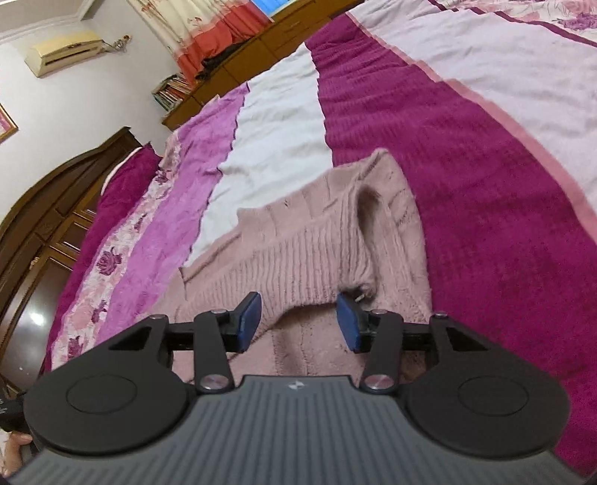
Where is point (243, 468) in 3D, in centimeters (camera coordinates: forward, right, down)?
(3.2, -0.9, 3.8)

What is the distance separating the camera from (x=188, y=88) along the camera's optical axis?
2.259m

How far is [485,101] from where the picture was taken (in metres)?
0.203

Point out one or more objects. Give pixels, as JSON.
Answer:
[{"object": "air conditioner", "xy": [63, 50]}, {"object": "dark wooden wardrobe", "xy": [45, 224]}]

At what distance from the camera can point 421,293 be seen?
5.49 inches

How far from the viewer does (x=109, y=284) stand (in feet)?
2.435

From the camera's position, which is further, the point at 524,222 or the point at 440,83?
the point at 440,83

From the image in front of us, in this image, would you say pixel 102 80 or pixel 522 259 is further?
pixel 102 80

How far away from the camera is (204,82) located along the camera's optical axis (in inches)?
81.57

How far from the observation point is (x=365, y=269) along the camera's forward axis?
149 millimetres

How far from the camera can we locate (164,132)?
2.315m

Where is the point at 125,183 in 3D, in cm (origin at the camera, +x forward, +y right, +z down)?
(115.8, -83.7, -23.6)

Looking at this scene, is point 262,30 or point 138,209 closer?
point 138,209

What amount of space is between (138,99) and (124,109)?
27.2 centimetres

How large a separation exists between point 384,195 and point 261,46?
225.1 cm

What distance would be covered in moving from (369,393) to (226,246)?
0.320 m

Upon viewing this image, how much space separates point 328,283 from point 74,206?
1.735m

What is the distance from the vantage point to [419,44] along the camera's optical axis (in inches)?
15.43
